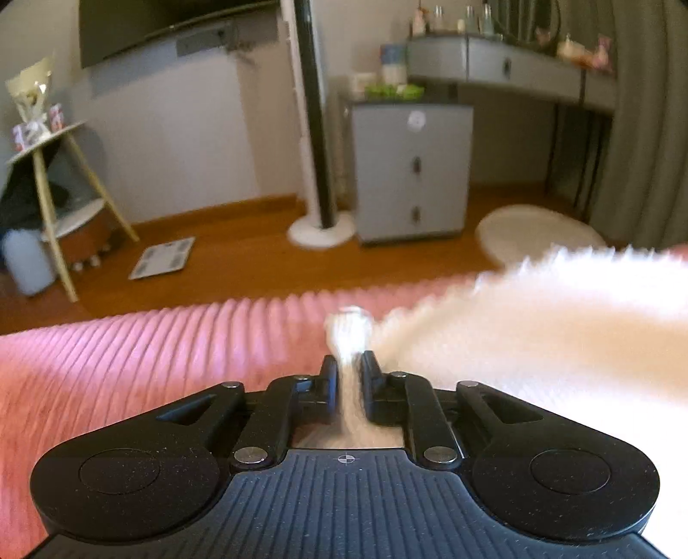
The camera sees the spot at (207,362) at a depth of 172 mm.
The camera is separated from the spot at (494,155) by 1356 mm.
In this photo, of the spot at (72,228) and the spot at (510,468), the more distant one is the spot at (72,228).
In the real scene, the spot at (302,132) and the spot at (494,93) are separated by 890 mm, point to point.
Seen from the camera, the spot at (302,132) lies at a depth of 1044 mm.
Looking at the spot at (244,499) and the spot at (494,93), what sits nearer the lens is the spot at (244,499).
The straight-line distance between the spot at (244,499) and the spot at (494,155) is 1645 mm.
